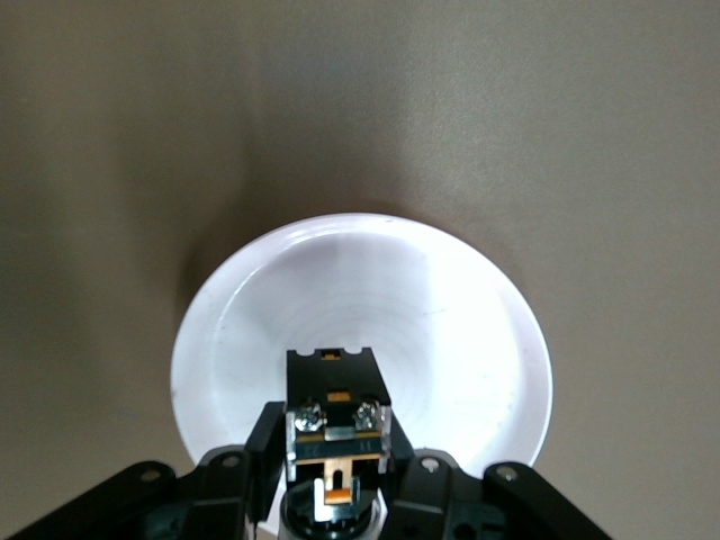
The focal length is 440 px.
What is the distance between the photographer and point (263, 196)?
0.206 m

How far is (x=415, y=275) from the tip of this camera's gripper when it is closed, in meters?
0.083

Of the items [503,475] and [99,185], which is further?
[99,185]

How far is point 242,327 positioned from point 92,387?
9.5cm

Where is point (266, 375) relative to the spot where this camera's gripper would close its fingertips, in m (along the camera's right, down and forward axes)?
(-0.040, -0.006, 0.063)

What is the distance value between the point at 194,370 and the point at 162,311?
35mm

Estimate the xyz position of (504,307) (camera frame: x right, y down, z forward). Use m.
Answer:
(0.067, 0.017, 0.206)

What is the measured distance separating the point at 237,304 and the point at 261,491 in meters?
0.109

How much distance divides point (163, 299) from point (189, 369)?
38 millimetres

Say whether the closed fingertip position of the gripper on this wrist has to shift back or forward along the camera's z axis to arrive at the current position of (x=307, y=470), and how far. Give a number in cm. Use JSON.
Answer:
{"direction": "back", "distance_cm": 4.7}

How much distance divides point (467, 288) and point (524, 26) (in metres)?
0.117

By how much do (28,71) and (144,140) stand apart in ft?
0.192

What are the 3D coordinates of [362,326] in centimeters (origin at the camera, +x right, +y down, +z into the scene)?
(0.0, 2.7, 21.9)

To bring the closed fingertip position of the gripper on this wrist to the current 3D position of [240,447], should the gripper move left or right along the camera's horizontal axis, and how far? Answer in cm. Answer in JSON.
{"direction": "left", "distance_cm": 2.5}

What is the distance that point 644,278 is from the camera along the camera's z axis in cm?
21.0

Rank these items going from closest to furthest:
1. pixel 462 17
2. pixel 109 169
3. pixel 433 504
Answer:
pixel 433 504, pixel 462 17, pixel 109 169

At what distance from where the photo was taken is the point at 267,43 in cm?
19.0

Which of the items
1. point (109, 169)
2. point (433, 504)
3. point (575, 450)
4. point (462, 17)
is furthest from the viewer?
point (575, 450)

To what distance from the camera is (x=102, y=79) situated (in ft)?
0.643

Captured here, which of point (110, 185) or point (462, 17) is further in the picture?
point (110, 185)

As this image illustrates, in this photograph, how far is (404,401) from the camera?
22.9cm

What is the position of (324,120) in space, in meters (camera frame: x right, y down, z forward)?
(-0.017, -0.069, 0.197)

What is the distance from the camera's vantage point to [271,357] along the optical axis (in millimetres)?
224

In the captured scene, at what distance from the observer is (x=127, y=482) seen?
0.107m

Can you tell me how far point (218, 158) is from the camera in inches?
7.99

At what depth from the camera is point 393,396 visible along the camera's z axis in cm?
22.9

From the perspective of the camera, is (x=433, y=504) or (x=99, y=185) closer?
(x=433, y=504)
